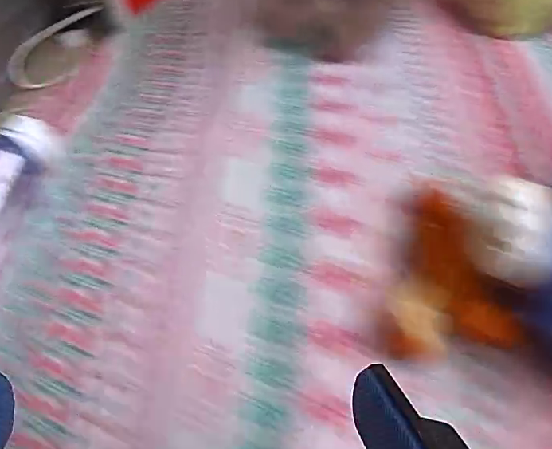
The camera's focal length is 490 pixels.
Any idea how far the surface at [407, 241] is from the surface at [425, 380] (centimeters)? The surface at [407, 241] and the surface at [425, 380] are 6.5 centimetres apart.
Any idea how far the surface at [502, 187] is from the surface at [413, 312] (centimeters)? The surface at [502, 187] and the surface at [413, 312] are 6.1 centimetres apart.
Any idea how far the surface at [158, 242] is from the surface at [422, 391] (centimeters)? The surface at [158, 242] and the surface at [422, 391] are 13.8 centimetres apart.
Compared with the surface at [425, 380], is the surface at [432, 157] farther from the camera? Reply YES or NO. YES
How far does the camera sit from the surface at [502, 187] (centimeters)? The picture puts the surface at [502, 187] at a depth of 18.0 centimetres.
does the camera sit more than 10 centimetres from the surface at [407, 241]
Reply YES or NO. YES
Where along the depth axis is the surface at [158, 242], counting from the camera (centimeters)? Relative to the camera, the surface at [158, 242] sits at a depth of 23.1 centimetres.
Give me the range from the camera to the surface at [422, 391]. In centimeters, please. The distance from the camera to the surface at [422, 391] comes out to 17.5 centimetres.
